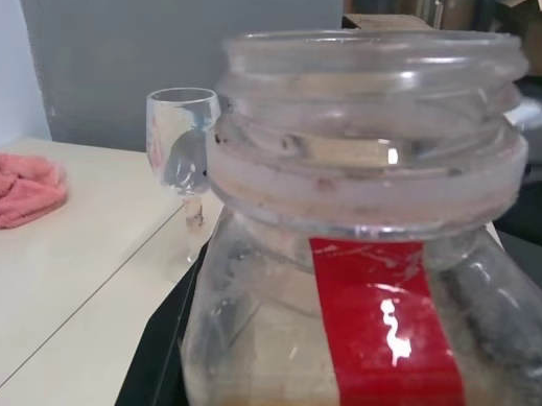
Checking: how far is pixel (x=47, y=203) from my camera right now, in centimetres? Approx. 51.9 centimetres
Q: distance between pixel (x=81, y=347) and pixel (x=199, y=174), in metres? Approx. 0.164 metres
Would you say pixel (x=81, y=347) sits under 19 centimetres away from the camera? Nope
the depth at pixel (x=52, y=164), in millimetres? Approx. 556 millimetres
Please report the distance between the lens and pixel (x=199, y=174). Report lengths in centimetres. Approx. 35.0 centimetres
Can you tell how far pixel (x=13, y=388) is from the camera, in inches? Approx. 11.7 inches
